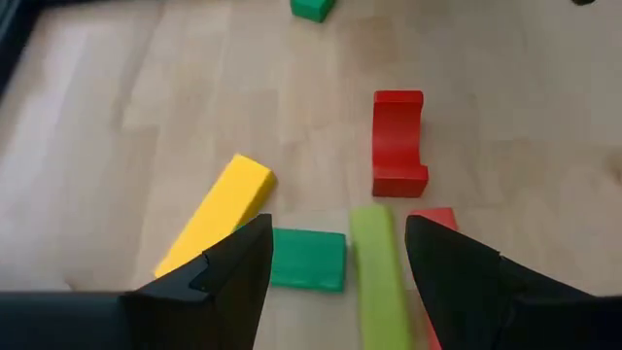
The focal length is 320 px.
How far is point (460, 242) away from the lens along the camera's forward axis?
0.267ft

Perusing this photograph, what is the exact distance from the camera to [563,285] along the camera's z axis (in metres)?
0.062

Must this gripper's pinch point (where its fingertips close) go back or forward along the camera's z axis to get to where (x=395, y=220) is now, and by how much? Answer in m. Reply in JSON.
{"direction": "forward", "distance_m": 0.079}

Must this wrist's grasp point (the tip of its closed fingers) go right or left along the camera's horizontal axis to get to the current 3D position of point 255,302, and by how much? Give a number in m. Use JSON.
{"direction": "left", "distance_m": 0.025}

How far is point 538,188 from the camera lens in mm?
186

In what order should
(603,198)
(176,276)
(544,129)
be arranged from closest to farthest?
1. (176,276)
2. (603,198)
3. (544,129)

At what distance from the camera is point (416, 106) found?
188 millimetres

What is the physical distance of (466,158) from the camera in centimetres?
19.9

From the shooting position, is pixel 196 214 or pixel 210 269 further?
pixel 196 214

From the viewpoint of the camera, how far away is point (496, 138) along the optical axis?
0.663ft

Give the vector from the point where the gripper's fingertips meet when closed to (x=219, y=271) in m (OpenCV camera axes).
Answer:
(-0.029, 0.000, -0.045)

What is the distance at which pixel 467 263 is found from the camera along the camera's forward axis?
2.90 inches

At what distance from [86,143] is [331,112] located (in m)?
0.193

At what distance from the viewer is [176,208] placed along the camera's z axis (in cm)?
21.2

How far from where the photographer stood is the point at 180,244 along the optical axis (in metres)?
0.190

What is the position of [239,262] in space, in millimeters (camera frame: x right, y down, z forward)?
(-16, 18, 69)

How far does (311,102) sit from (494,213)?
14.0 centimetres

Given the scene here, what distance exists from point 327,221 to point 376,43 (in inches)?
5.82

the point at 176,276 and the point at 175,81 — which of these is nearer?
the point at 176,276

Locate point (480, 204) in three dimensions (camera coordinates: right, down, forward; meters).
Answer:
(0.100, 0.016, 0.187)

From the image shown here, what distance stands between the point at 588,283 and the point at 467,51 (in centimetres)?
16.7

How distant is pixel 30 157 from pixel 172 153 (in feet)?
0.392

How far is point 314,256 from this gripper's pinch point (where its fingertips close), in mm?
56

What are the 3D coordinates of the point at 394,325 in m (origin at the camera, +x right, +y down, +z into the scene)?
(0.040, 0.073, 0.156)

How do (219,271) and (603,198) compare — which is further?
(603,198)

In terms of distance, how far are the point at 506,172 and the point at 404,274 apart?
90mm

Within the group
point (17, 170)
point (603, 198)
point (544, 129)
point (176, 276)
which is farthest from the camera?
point (17, 170)
